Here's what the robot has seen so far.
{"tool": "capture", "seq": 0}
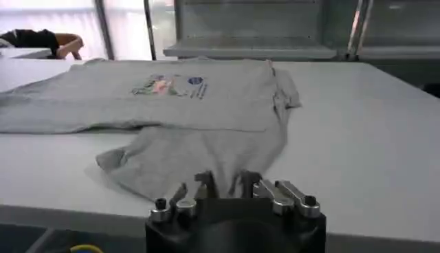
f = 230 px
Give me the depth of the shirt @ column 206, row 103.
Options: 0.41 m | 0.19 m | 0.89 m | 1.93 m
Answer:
0.41 m
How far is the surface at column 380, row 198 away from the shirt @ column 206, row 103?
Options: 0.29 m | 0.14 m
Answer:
0.29 m
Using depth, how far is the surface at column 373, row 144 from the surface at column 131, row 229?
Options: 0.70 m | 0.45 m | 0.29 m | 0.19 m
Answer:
0.29 m
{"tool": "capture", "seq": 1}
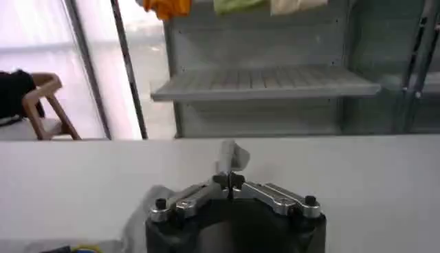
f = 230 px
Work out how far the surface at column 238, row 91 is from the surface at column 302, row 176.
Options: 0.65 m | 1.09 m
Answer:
0.65 m
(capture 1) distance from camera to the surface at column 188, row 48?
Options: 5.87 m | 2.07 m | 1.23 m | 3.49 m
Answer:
1.23 m
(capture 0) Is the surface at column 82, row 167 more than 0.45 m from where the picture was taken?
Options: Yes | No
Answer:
No
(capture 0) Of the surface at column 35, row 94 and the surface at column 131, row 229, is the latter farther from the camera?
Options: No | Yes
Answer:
No
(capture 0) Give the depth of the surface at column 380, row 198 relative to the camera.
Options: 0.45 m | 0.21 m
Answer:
0.21 m
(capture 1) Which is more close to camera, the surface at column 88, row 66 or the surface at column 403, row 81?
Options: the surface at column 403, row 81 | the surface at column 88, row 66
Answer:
the surface at column 403, row 81
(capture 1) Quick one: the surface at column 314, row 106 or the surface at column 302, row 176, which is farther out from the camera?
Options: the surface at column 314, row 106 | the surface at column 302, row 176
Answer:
the surface at column 314, row 106
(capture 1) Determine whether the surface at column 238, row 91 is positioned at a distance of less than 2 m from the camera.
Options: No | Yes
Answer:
Yes
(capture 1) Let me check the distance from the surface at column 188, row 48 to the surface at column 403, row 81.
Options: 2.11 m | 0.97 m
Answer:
0.97 m
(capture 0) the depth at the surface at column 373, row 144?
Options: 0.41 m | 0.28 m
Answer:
0.28 m
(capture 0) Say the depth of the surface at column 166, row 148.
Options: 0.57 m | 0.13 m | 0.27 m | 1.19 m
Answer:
0.27 m
